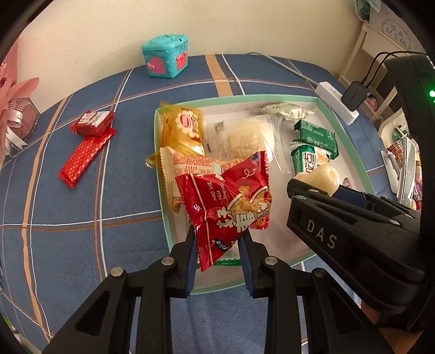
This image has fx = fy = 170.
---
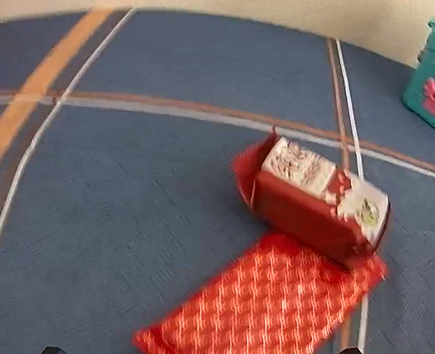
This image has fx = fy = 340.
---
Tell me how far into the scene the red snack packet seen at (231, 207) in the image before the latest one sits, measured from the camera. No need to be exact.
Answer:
101 millimetres
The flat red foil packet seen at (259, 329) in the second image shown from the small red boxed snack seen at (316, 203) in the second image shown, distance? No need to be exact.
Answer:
61 millimetres
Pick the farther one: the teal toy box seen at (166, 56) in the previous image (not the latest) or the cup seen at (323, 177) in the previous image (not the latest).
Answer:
The teal toy box
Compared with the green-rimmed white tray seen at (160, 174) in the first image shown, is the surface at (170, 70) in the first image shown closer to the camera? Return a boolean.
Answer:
False
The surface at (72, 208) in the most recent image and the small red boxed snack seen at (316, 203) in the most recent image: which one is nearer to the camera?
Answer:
The small red boxed snack seen at (316, 203) in the most recent image
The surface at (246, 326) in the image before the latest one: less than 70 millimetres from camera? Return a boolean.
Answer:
False
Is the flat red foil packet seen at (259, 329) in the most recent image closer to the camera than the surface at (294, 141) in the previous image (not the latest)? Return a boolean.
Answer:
True
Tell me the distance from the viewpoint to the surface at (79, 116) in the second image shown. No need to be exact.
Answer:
209 millimetres
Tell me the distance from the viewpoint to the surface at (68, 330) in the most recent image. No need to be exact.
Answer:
131 millimetres
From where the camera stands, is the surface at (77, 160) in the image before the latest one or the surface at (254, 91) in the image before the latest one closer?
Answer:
The surface at (77, 160) in the image before the latest one
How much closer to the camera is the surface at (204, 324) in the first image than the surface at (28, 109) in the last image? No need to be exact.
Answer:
76 millimetres
